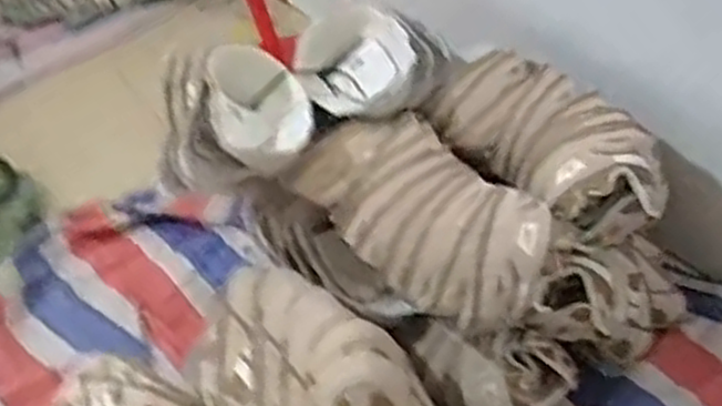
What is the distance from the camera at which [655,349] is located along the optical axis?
100.5 cm

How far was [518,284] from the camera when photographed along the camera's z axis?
0.842 metres

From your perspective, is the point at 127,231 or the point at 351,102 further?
the point at 127,231

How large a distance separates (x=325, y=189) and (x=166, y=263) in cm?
50.8

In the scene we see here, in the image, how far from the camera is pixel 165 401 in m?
1.015

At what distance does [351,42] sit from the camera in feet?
3.788

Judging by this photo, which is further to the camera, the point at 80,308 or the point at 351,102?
the point at 80,308

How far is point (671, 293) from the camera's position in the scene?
102.5 cm

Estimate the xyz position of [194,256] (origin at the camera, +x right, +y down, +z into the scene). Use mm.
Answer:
(-269, 89, 1418)

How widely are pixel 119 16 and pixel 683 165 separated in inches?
66.56

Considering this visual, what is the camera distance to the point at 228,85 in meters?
1.116

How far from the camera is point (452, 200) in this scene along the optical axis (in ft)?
2.986

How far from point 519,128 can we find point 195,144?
38.5 centimetres

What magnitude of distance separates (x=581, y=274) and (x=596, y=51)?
29.4 centimetres

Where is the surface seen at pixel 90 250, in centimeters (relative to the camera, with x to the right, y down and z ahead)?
(-43.7, 7.7, 143.8)

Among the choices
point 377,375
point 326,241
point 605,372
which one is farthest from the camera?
point 326,241

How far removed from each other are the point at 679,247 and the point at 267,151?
0.595 meters

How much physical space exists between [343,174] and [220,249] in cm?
46.9

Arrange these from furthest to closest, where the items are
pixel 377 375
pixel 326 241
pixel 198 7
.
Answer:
pixel 198 7 > pixel 326 241 > pixel 377 375

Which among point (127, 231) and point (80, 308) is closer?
point (80, 308)

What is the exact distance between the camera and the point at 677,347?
100.7cm

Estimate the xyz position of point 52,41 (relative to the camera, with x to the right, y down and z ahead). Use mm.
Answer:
(-780, -415, 2262)

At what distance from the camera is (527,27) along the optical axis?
1107 mm
